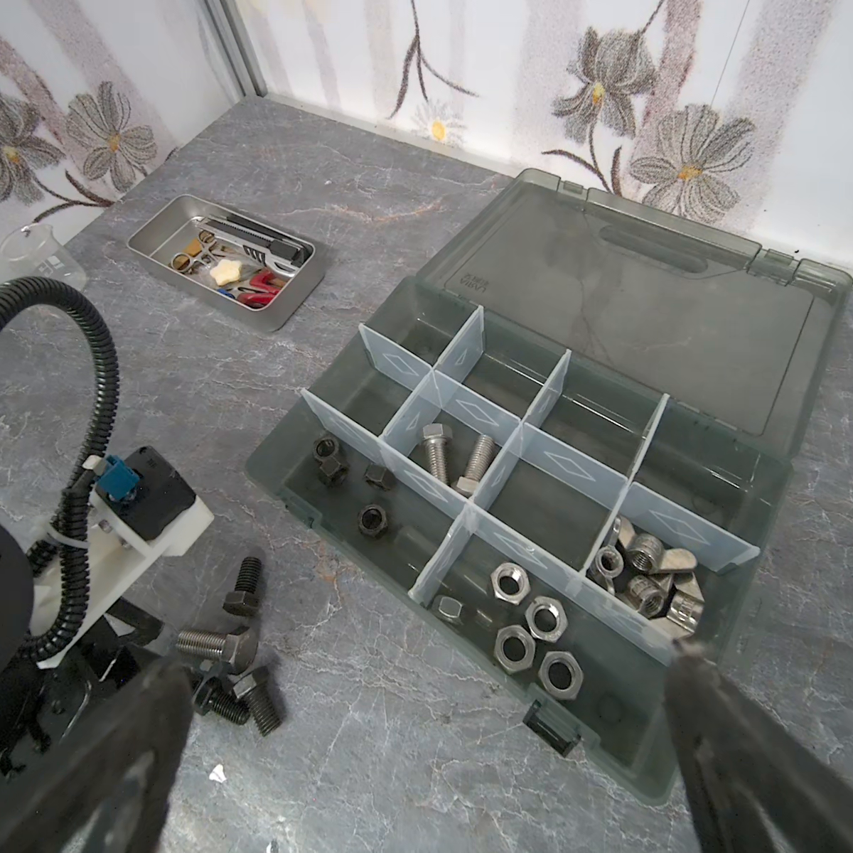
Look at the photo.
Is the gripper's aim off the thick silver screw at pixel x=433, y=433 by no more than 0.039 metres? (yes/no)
no
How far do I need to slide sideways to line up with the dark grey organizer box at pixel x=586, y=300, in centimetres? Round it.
Roughly 14 centimetres right.
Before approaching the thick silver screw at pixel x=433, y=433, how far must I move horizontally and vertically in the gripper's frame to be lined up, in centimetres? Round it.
It's 1 centimetre right and 8 centimetres down.
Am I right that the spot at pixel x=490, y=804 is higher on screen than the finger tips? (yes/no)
No.
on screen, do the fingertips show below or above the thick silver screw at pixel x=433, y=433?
The fingertips appear below the thick silver screw at pixel x=433, y=433 in the image.
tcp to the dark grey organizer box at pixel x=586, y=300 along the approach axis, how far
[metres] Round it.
About 0.36 metres.
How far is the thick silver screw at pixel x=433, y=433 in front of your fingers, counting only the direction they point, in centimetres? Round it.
It's 25 centimetres.
